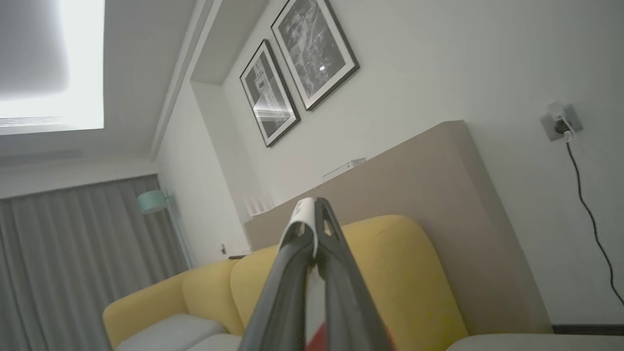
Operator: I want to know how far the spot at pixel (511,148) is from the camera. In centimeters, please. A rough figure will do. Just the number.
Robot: 83
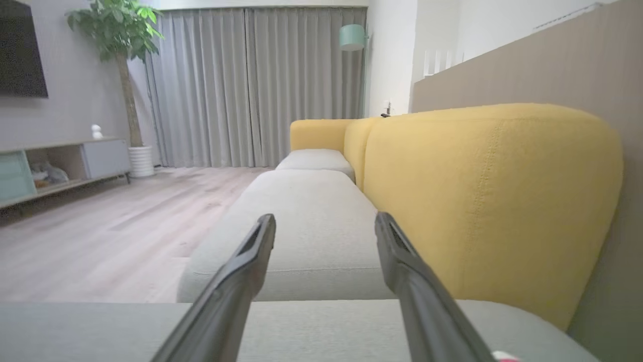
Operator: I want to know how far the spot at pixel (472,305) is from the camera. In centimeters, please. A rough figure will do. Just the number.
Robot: 39
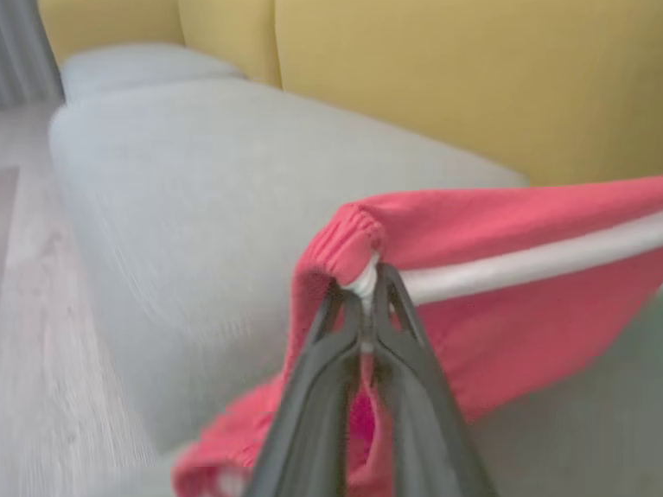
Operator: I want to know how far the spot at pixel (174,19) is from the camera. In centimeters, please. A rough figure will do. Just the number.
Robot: 219
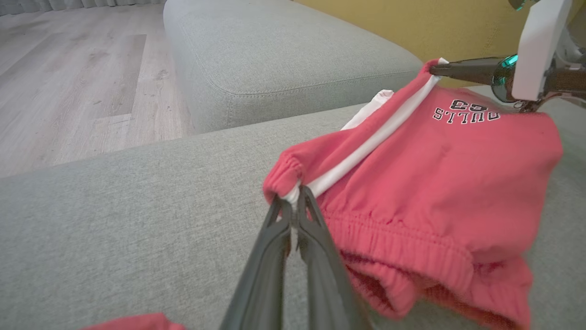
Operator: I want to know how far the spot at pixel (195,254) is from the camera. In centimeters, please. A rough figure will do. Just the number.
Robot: 13
